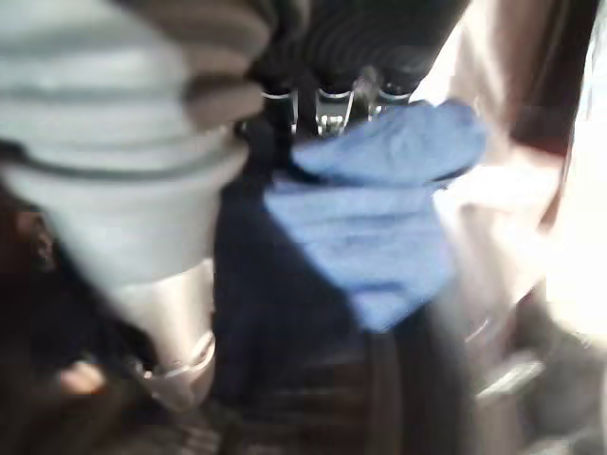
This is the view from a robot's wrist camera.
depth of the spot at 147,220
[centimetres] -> 7.1 centimetres
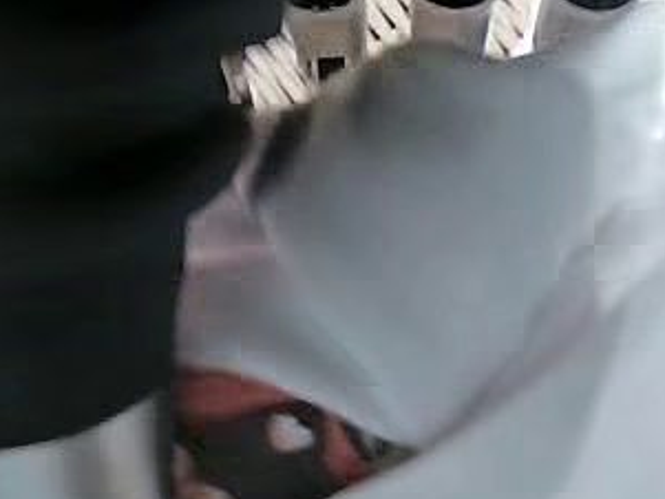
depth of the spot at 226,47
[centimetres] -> 6.8 centimetres
